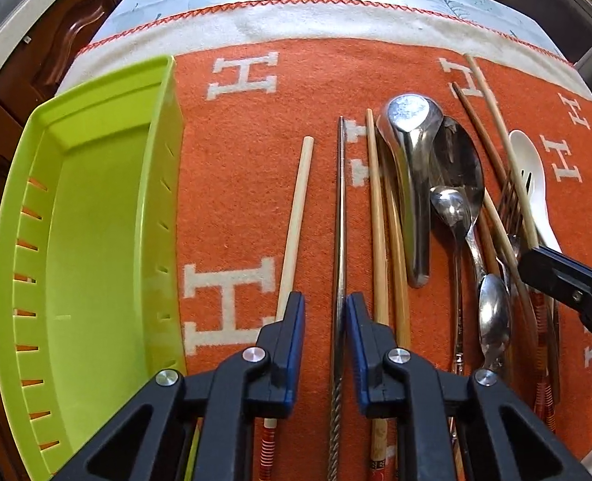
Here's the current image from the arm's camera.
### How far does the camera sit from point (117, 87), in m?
0.125

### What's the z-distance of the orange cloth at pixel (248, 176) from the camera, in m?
0.148

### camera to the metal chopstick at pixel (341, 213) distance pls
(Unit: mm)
141

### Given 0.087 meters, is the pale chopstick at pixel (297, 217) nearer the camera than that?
No

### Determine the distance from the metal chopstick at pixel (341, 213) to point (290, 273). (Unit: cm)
3.9

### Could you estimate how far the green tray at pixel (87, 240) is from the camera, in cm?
13.7

